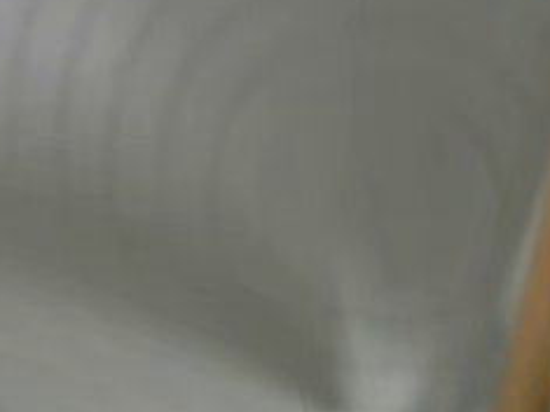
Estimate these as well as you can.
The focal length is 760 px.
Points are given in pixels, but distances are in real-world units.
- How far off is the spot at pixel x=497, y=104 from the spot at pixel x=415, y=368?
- 3.9 centimetres
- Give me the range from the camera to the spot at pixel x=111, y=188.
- 11.3 centimetres
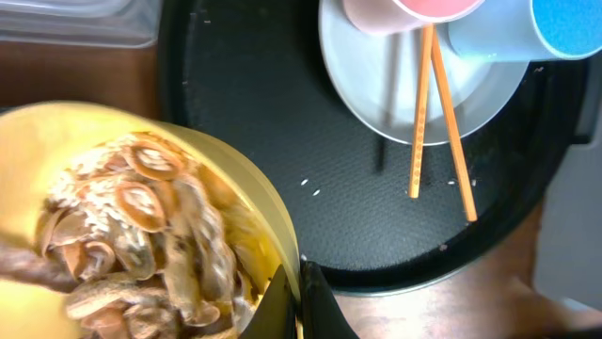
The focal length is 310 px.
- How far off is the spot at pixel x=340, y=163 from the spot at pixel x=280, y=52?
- 10.3 centimetres
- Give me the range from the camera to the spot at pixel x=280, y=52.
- 23.6 centimetres
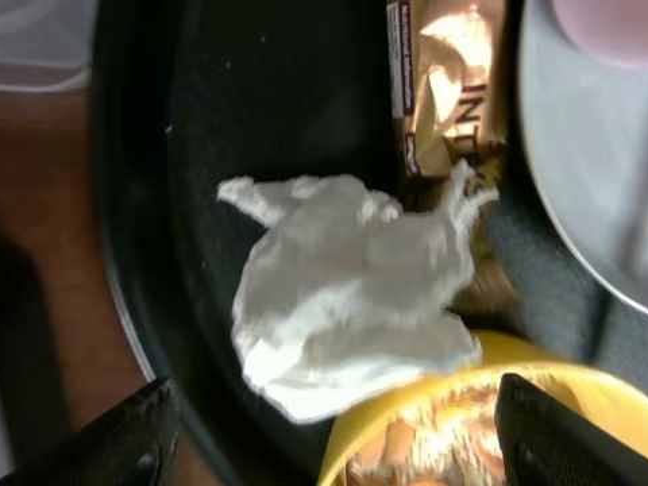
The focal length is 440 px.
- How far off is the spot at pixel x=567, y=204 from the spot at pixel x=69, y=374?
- 18.6 centimetres
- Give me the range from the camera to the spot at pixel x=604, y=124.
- 14.2 centimetres
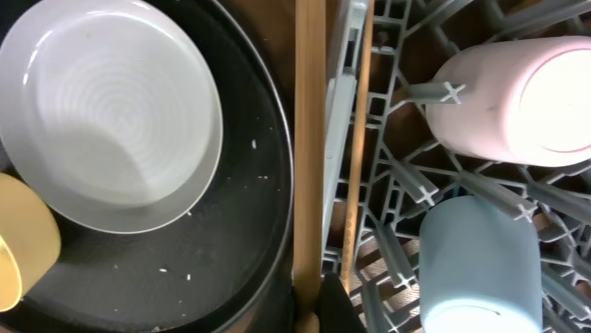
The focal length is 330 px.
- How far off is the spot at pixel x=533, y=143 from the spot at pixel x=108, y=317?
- 37.5 centimetres
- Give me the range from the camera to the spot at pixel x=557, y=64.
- 13.7 centimetres
